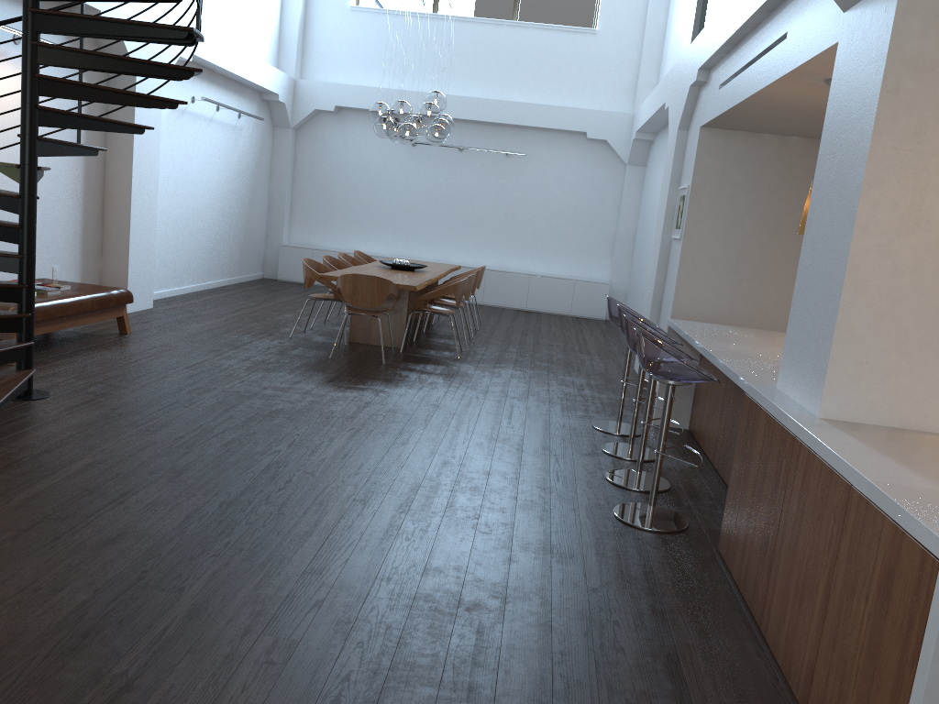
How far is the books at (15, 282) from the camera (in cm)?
712.1
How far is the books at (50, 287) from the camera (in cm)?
707.4
